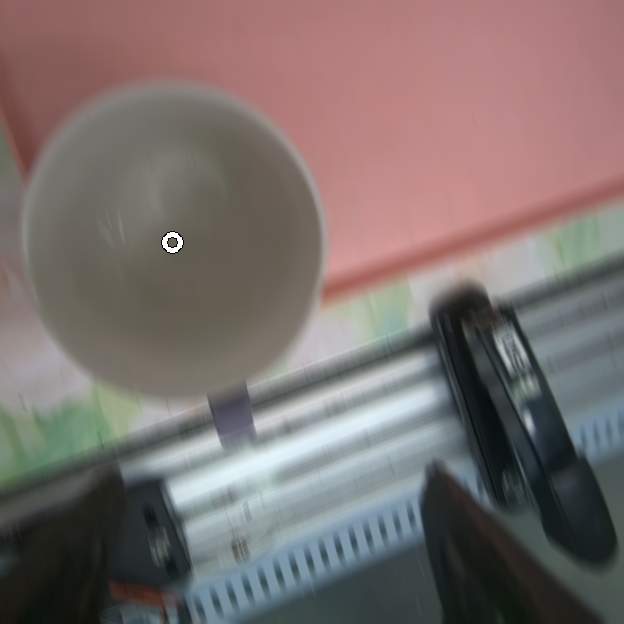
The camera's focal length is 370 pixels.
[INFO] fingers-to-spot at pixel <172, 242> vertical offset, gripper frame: Up: 0.8 in
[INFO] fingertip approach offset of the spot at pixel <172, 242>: 4.4 in
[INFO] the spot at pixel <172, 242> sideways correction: Left: 1.9 in
